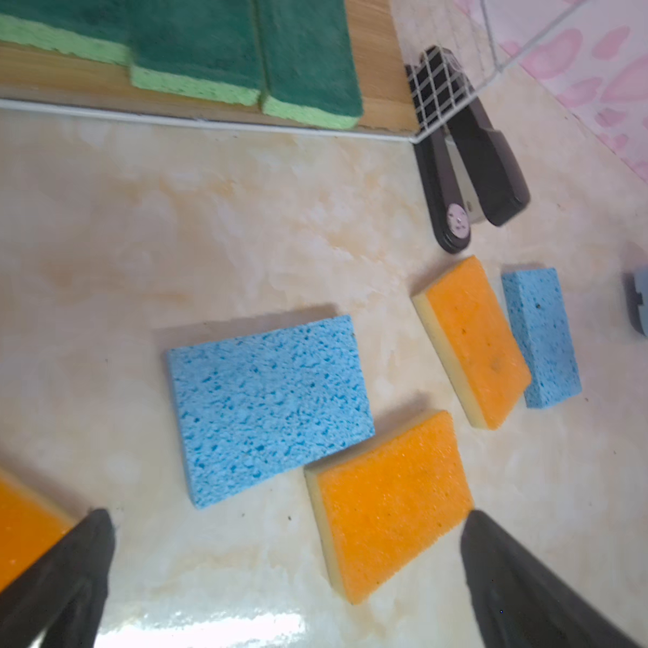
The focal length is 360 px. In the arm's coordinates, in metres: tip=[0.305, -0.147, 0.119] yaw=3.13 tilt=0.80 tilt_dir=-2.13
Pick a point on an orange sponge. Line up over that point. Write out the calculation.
Orange sponge: pixel (389, 491)
Going straight down, the gripper lands at: (185, 471)
Gap right in the picture ≈ 0.126 m
Gap up in the picture ≈ -0.021 m
Picture right, in the arm's axes = (cos(yaw), sin(yaw)) = (cos(3.13), sin(3.13)) = (-1.000, 0.012)
Picture up, in the arm's axes = (-sin(yaw), cos(yaw)) = (-0.012, -1.000)
Move = gap right × picture right + gap up × picture up = 0.126 × (-1.000, 0.012) + (-0.021) × (-0.012, -1.000) = (-0.126, 0.023) m
Goal = tip + move = (0.305, -0.147) + (-0.126, 0.023) = (0.179, -0.124) m
Distance to move = √((-0.126)² + 0.023²) = 0.128 m
Already lined up (within 0.02 m)? 0.128 ≥ 0.02, so no
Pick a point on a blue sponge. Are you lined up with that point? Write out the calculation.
Blue sponge: pixel (270, 392)
Going straight down, the gripper lands at: (185, 471)
Gap right in the picture ≈ 0.046 m
Gap up in the picture ≈ 0.037 m
Picture right, in the arm's axes = (cos(yaw), sin(yaw)) = (cos(3.13), sin(3.13)) = (-1.000, 0.012)
Picture up, in the arm's axes = (-sin(yaw), cos(yaw)) = (-0.012, -1.000)
Move = gap right × picture right + gap up × picture up = 0.046 × (-1.000, 0.012) + 0.037 × (-0.012, -1.000) = (-0.046, -0.036) m
Goal = tip + move = (0.305, -0.147) + (-0.046, -0.036) = (0.259, -0.183) m
Distance to move = √((-0.046)² + (-0.036)²) = 0.058 m
Lined up (within 0.02 m)? 0.058 ≥ 0.02, so no
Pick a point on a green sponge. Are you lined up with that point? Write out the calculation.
Green sponge: pixel (314, 93)
Going straight down, the gripper lands at: (185, 471)
Gap right in the picture ≈ 0.063 m
Gap up in the picture ≈ 0.208 m
Picture right, in the arm's axes = (cos(yaw), sin(yaw)) = (cos(3.13), sin(3.13)) = (-1.000, 0.012)
Picture up, in the arm's axes = (-sin(yaw), cos(yaw)) = (-0.012, -1.000)
Move = gap right × picture right + gap up × picture up = 0.063 × (-1.000, 0.012) + 0.208 × (-0.012, -1.000) = (-0.065, -0.207) m
Goal = tip + move = (0.305, -0.147) + (-0.065, -0.207) = (0.240, -0.354) m
Distance to move = √((-0.065)² + (-0.207)²) = 0.217 m
Lined up (within 0.02 m)? 0.217 ≥ 0.02, so no
